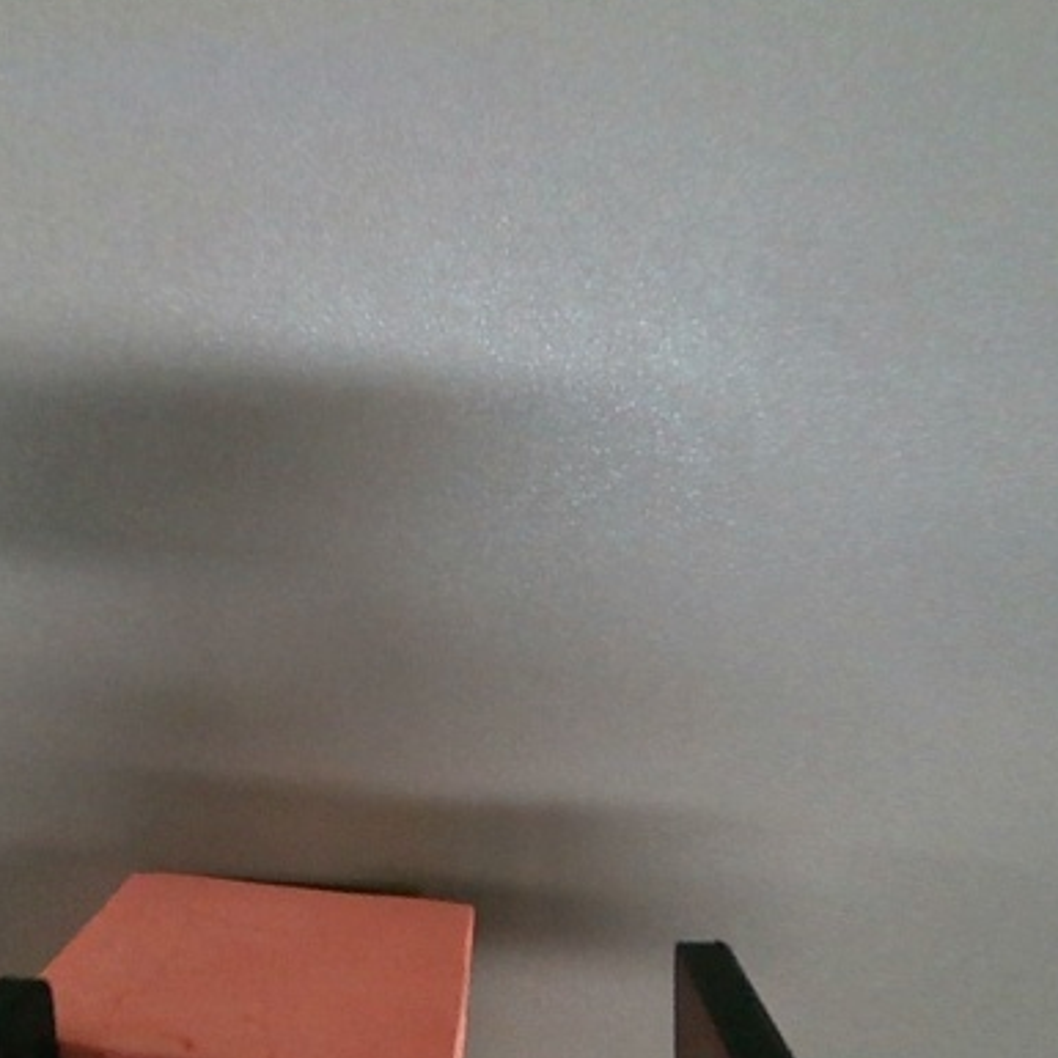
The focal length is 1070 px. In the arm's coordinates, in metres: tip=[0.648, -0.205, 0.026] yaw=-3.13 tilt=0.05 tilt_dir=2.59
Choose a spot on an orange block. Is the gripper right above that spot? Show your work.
Orange block: pixel (259, 1034)
Going straight down, the gripper lands at: (366, 945)
Gap right in the picture ≈ -0.015 m
Gap up in the picture ≈ -0.003 m
Picture right, in the arm's axes = (cos(yaw), sin(yaw)) = (cos(-3.13), sin(-3.13)) = (-1.000, -0.012)
Picture up, in the arm's axes = (-sin(yaw), cos(yaw)) = (0.012, -1.000)
Move = gap right × picture right + gap up × picture up = -0.015 × (-1.000, -0.012) + (-0.003) × (0.012, -1.000) = (0.015, 0.003) m
New position = tip + move = (0.648, -0.205) + (0.015, 0.003) = (0.663, -0.202) m
Length of the move = √(0.015² + 0.003²) = 0.015 m
Lined up (within 0.02 m)? 0.015 < 0.02, so yes
